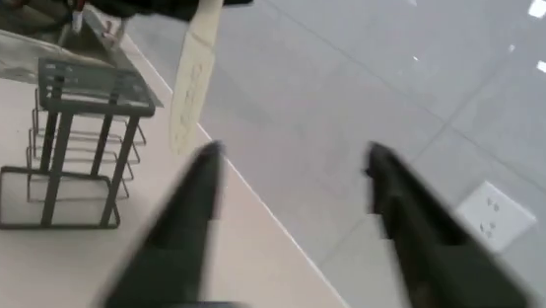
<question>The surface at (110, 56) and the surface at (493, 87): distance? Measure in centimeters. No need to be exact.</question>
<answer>Looks like 107 centimeters.</answer>
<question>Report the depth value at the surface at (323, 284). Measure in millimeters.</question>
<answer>Close to 563 millimeters.</answer>
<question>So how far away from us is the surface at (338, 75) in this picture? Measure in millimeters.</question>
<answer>It's 681 millimeters away.</answer>
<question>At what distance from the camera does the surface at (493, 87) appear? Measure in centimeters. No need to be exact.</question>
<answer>Roughly 50 centimeters from the viewpoint.</answer>
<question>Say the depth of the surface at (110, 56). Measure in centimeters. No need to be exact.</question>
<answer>106 centimeters, roughly.</answer>
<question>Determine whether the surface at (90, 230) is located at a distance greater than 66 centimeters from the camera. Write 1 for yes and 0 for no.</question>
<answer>0</answer>
